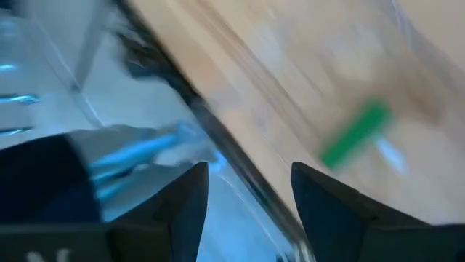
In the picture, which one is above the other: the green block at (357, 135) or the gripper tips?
The green block at (357, 135).
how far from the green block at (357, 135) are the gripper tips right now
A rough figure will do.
0.15 metres.
